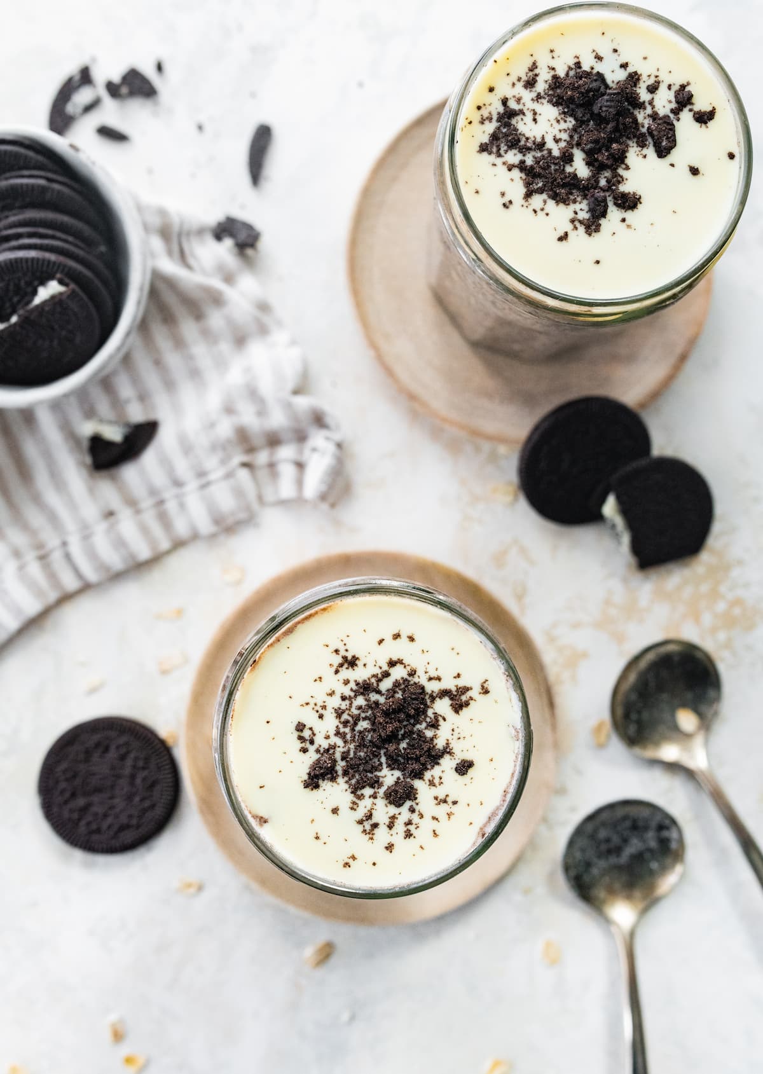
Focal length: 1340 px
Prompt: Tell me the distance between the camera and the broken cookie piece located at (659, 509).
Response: About 42.4 centimetres.

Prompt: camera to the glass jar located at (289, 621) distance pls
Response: It's 36.4 centimetres away.

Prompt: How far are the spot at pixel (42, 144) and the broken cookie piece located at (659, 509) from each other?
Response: I'd say 21.8 centimetres.

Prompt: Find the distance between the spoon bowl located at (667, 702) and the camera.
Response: The spoon bowl located at (667, 702) sits about 43.2 centimetres away.

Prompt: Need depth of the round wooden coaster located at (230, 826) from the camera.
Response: About 40.2 centimetres.

